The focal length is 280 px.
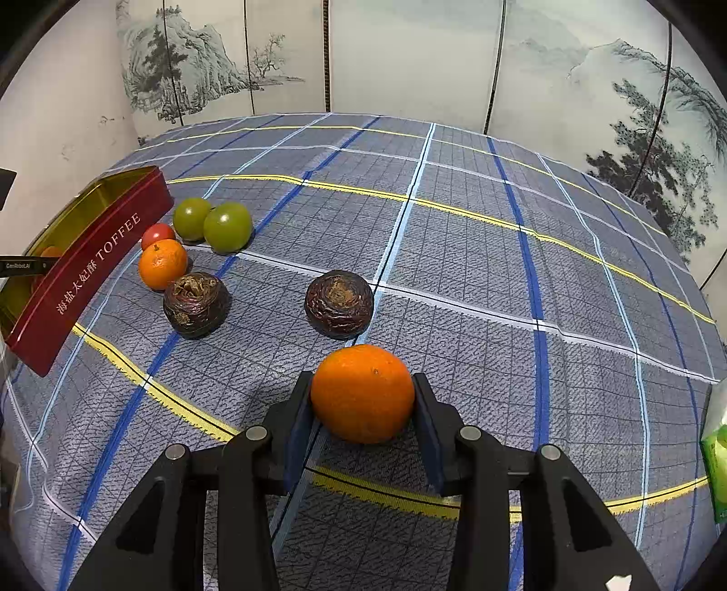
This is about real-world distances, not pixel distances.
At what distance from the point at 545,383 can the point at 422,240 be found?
0.128m

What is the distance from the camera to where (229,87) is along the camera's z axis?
856 mm

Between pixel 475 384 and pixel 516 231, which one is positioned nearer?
pixel 475 384

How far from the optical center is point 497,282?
0.171 meters

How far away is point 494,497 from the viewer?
0.049 metres

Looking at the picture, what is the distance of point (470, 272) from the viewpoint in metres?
0.175

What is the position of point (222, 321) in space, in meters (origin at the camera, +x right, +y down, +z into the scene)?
(-0.080, 0.008, 0.148)

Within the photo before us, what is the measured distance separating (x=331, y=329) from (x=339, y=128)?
0.387 m

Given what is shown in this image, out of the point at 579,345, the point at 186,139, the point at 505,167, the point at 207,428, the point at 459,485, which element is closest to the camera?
the point at 459,485

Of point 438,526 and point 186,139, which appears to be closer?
point 438,526

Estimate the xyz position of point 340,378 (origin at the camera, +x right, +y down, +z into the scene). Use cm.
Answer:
(-0.7, 2.5, 9.8)

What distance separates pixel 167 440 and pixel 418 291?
0.162m

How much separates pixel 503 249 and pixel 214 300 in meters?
0.202

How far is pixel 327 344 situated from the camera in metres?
0.141

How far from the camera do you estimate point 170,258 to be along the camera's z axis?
153mm

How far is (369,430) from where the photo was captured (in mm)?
94

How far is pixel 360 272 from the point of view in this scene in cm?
17.3

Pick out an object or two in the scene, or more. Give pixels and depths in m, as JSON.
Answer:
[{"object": "checked cloth", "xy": [477, 282], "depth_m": 0.170}]
